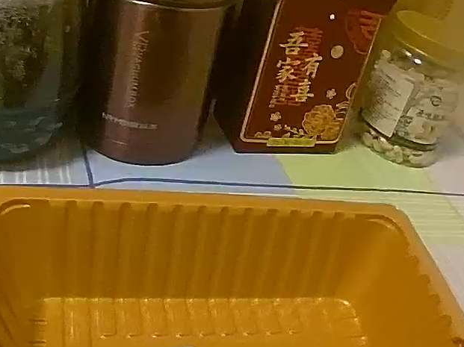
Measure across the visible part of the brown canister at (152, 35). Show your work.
True size ~ 9.9 cm
Edges: (87, 24), (216, 46)
Apparent size = sqrt((216 - 87)**2 + (46 - 24)**2) = 131 px
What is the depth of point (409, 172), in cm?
53.4
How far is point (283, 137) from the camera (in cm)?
49.1
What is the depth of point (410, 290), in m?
0.328
